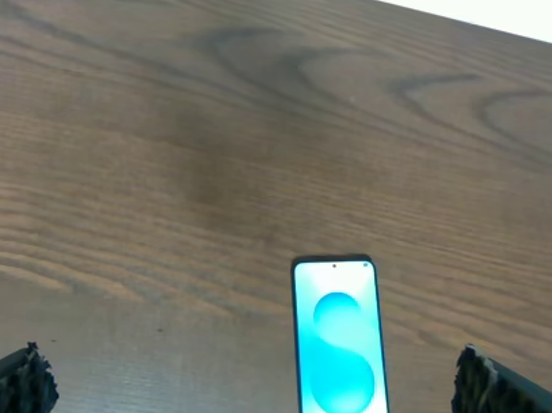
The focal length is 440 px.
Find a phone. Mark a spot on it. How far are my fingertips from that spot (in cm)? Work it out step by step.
Where the fingertips would meet: pixel (254, 381), depth ≈ 9.5 cm
Phone: pixel (338, 317), depth ≈ 37.5 cm
Ahead = object depth - fingertip depth = 37.5 - 9.5 = 28.0 cm
Right of the fingertips ≈ 6.9 cm
Down from the fingertips ≈ 4.5 cm
Total distance = sqrt(ahead^2 + right^2 + down^2) = sqrt(28.0^2 + 6.9^2 + 4.5^2) = 29.2 cm
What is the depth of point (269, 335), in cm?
37.1
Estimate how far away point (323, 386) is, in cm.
36.1
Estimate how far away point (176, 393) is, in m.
0.35
